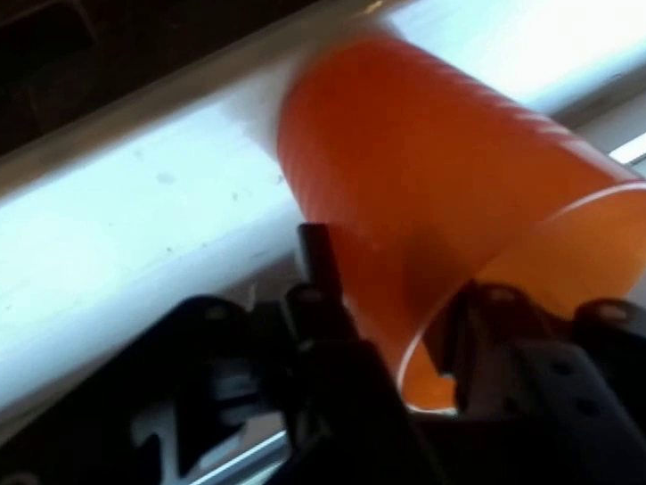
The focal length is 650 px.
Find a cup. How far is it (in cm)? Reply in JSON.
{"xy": [431, 138], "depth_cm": 15.9}
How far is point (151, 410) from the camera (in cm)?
9.5
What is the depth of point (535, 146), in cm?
14.7
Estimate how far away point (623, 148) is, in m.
0.289
